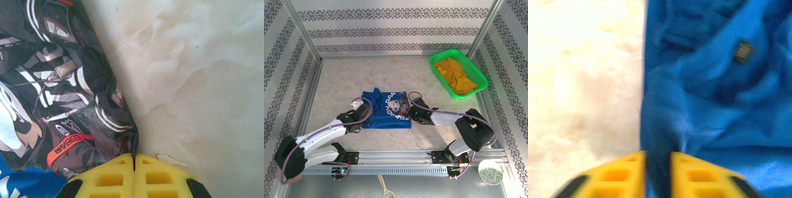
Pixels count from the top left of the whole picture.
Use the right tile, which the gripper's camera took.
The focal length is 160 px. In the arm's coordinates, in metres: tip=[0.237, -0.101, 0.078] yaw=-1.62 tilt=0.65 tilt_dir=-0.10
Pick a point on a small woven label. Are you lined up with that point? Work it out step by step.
Small woven label: at (742, 51)
Spot straight below the gripper: (658, 159)
Offset right in the image ≈ 0.086 m
Offset up in the image ≈ 0.096 m
Image right, in the arm's axes = (cos(yaw), sin(yaw)) = (cos(-1.62), sin(-1.62)) = (-0.049, -0.999)
Image up, in the arm's axes = (-sin(yaw), cos(yaw)) = (0.999, -0.049)
Move = offset right × image right + offset up × image up = 0.086 × (-0.049, -0.999) + 0.096 × (0.999, -0.049) = (0.092, -0.091) m
Target = tip + move = (0.237, -0.101) + (0.092, -0.091) = (0.329, -0.192) m
Length of the move = √(0.092² + (-0.091)²) = 0.129 m
Lined up (within 0.02 m)? 0.129 ≥ 0.02, so no
